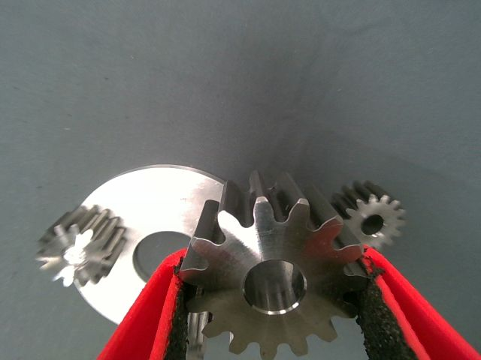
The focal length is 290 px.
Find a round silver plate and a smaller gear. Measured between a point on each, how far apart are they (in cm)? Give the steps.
Round silver plate: at (158, 198), depth ≈ 18.2 cm
Smaller gear: at (373, 215), depth ≈ 18.3 cm
Offset across the image ≈ 13.7 cm
Depth offset = 18.3 - 18.2 = 0.1 cm
Straight-line distance = sqrt(offset across the image^2 + depth offset^2) = sqrt(13.7^2 + 0.1^2) = 13.7 cm
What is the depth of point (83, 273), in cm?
16.3
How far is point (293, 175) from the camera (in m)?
0.193
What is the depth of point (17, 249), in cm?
19.2
